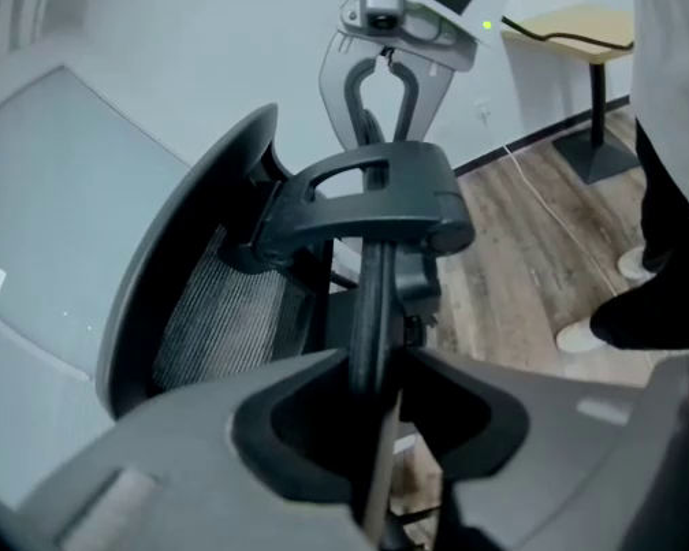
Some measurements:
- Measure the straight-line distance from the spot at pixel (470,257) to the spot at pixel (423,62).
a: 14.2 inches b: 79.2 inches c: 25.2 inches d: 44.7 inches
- d
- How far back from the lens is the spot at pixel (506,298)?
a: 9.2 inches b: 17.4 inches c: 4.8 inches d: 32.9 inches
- d
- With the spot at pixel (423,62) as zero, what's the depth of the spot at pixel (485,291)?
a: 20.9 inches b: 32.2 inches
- b
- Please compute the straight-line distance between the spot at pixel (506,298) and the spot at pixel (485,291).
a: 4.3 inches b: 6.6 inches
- a
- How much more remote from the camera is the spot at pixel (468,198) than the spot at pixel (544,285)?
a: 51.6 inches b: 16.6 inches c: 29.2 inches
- b
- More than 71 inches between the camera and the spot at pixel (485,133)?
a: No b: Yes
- a
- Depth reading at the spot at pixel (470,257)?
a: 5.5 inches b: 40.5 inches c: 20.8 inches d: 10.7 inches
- b
